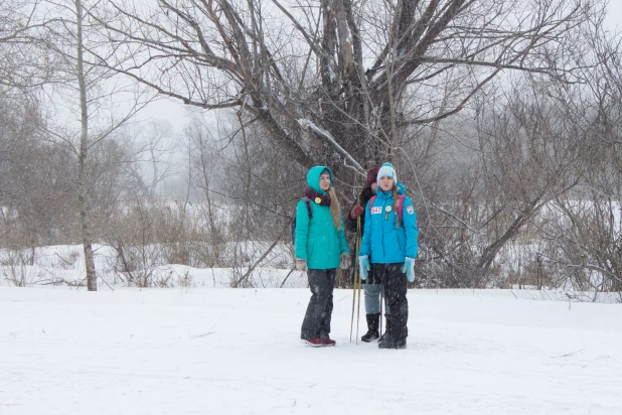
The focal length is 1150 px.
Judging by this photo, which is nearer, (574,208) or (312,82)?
(574,208)

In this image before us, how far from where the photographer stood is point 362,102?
74.1 feet

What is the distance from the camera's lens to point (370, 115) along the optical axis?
22500 mm

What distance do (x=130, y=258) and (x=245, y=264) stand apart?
4.29 m

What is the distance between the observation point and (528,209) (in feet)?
66.2

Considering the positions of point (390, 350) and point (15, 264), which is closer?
point (390, 350)

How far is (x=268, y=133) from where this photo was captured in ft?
80.4

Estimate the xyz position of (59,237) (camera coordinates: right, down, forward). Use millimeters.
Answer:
(-9519, 1125, 43500)

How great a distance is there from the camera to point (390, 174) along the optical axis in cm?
1092

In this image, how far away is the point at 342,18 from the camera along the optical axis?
2119cm

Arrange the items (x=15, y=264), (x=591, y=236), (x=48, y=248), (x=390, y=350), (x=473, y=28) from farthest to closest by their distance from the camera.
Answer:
(x=48, y=248) > (x=15, y=264) > (x=473, y=28) > (x=591, y=236) > (x=390, y=350)

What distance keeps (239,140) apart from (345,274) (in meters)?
8.83

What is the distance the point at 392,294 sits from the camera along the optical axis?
10.8m

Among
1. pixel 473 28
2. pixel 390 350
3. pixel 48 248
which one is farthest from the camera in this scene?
pixel 48 248

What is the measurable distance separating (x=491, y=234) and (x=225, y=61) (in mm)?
7234

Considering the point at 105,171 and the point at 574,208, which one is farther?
the point at 105,171

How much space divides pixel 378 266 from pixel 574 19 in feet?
35.4

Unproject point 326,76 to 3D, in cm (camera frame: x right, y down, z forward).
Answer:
(31, -261, 2283)

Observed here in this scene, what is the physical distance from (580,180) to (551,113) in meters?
1.40

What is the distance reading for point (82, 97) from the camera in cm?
2067

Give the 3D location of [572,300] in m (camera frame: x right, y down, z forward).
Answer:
(4.00, 1.42, 17.56)

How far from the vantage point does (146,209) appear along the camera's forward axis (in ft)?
98.2

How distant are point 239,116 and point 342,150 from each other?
6.57ft
